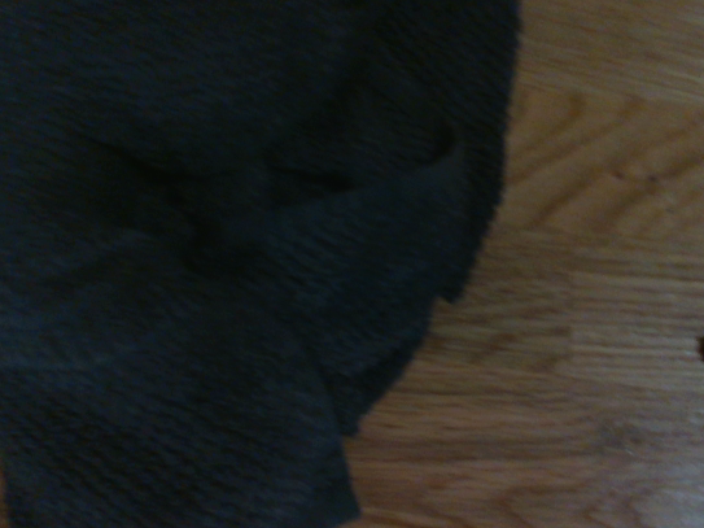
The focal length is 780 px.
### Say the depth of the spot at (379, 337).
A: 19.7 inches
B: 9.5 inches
B

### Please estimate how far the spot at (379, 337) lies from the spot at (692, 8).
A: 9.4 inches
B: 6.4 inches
B

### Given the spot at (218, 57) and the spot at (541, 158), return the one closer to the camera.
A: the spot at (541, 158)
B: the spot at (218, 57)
B

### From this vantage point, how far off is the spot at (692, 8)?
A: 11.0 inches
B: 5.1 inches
A

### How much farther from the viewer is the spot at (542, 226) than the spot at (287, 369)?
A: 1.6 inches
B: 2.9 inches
A

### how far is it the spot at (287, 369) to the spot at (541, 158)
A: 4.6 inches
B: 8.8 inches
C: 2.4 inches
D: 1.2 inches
A

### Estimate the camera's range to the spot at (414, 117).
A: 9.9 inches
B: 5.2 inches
A

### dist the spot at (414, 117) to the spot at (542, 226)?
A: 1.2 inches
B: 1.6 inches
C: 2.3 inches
C

